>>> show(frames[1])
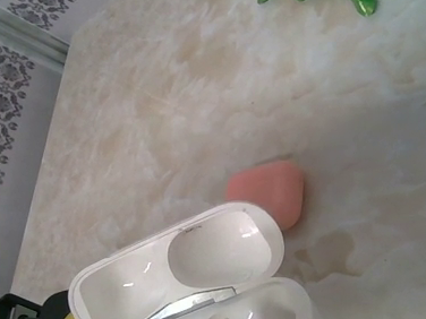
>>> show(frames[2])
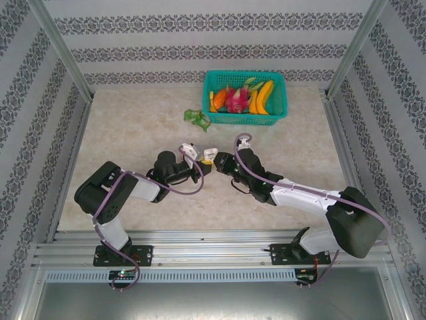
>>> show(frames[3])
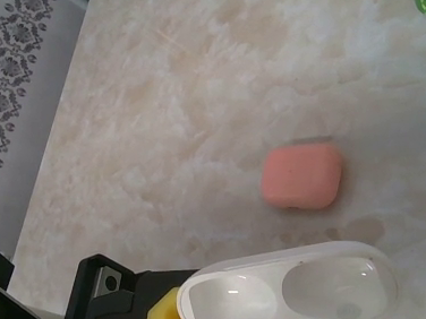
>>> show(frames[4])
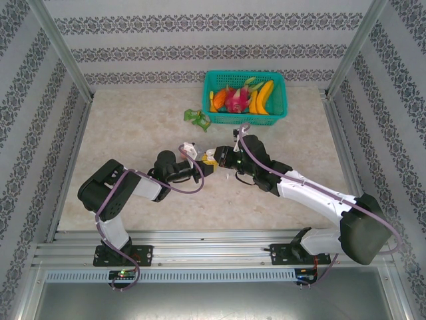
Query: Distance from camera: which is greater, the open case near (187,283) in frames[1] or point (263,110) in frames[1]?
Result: Point (263,110) in frames[1] is the more distant one.
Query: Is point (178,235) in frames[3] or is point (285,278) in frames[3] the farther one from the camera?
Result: It would be point (178,235) in frames[3].
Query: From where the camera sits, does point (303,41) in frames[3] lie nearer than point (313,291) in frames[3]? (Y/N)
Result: N
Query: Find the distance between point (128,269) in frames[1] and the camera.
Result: Point (128,269) in frames[1] sits about 0.115 m away.
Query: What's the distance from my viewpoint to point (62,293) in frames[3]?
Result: Approximately 0.496 m.
